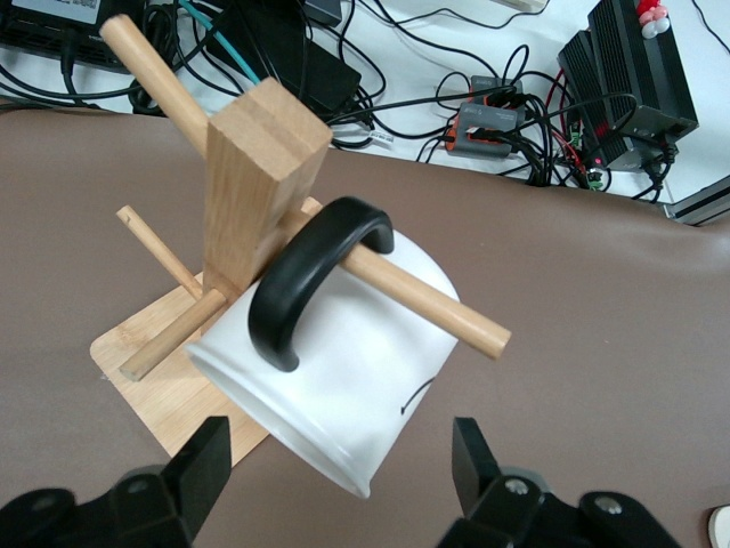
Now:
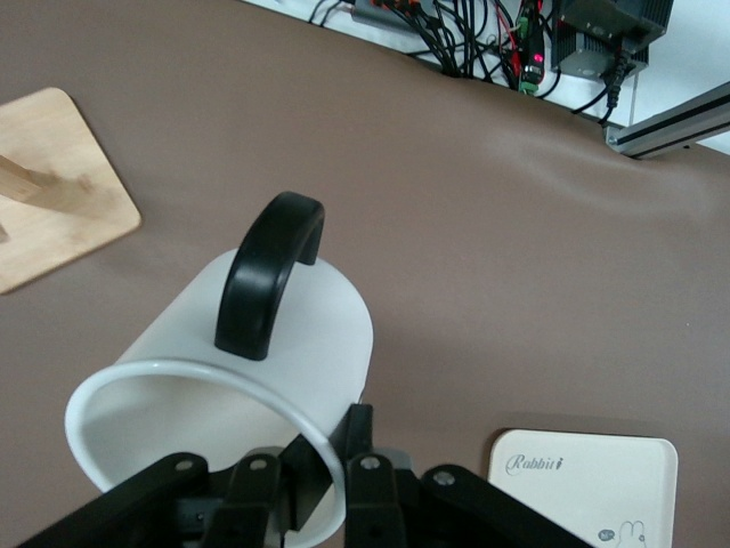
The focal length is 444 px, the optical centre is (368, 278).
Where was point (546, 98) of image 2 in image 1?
[608, 191]
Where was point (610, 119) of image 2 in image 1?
[659, 199]
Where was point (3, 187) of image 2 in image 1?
hidden
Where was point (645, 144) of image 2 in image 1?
[704, 213]
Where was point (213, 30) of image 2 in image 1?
[349, 180]
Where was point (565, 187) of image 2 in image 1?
[654, 262]
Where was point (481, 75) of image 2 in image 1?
[557, 182]
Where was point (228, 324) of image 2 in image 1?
moved
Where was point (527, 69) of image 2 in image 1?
[592, 171]
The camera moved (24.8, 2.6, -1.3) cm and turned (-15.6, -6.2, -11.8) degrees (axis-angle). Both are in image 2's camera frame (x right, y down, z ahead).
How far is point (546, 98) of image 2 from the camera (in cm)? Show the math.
Same point in image 1: (608, 191)
Lens distortion: small
Without the rotation = (608, 191) rotated by (15.6, 6.2, 11.8) degrees = (727, 111)
Parallax in x = 727 - 546 = 181 px
Pixels from centre = 727 - 368 = 359 px
Depth = (focal length * move right - pixels from centre * move ahead) / parallax = (444 * 24.8 - 359 * (-1.3)) / 181 = (11011.2 - (-466.7)) / 181 = 11477.9 / 181 = 63.4 cm
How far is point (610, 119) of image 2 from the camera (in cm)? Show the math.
Same point in image 1: (659, 199)
Lens distortion: small
Without the rotation = (659, 199) rotated by (15.6, 6.2, 11.8) degrees = (785, 132)
Parallax in x = 785 - 610 = 175 px
Pixels from centre = 785 - 368 = 417 px
Depth = (focal length * move right - pixels from centre * move ahead) / parallax = (444 * 24.8 - 417 * (-1.3)) / 175 = (11011.2 - (-542.1)) / 175 = 11553.3 / 175 = 66.0 cm
